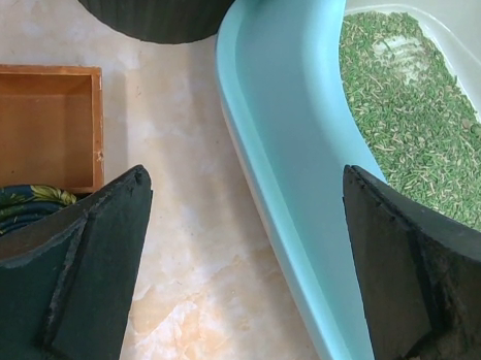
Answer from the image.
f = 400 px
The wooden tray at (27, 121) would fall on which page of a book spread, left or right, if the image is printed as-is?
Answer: left
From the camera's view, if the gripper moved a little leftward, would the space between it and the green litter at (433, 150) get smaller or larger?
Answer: larger
